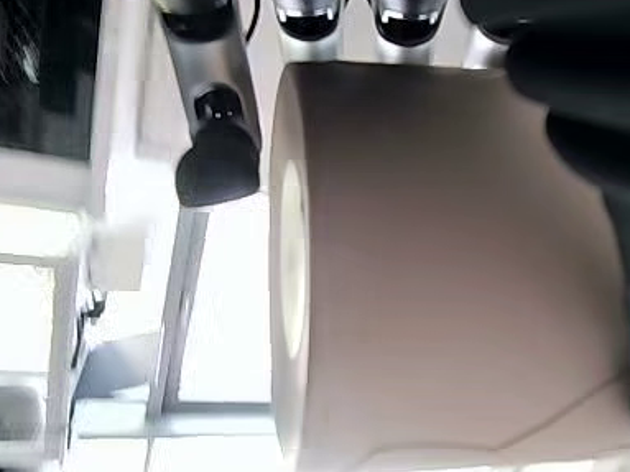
Input: Can you tell how far pixel [563, 234] is from the camera?
Output: 86 mm
Input: Can you tell how far pixel [517, 423] is from the camera?
Output: 88 mm
Input: Can you tell how far pixel [477, 168] is from the camera?
Output: 87 mm
